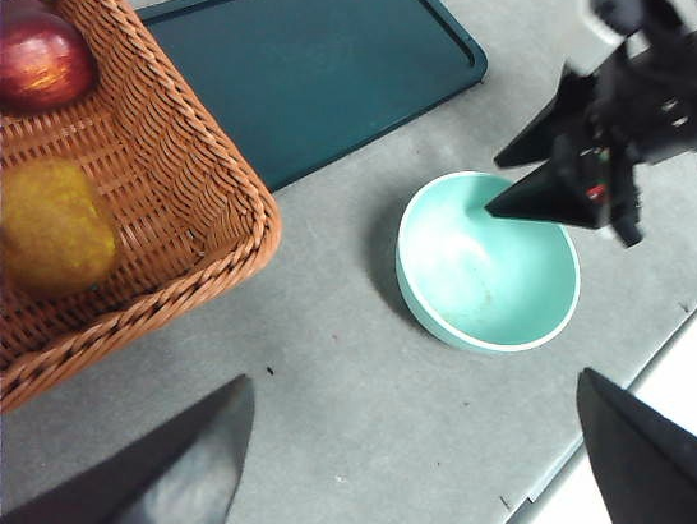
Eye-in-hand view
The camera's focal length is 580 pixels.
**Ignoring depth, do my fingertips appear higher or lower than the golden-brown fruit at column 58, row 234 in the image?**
Lower

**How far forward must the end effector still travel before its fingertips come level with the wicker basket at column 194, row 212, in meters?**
0.220 m

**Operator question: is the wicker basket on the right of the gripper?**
No

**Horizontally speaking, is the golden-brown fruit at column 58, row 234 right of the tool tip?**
No

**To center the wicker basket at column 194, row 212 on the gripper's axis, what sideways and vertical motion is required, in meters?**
Left 0.131 m, then down 0.028 m

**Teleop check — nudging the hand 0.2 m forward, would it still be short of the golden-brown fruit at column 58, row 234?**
No

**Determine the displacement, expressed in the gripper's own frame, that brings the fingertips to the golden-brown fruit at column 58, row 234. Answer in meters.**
Left 0.173 m, then down 0.020 m, then forward 0.158 m

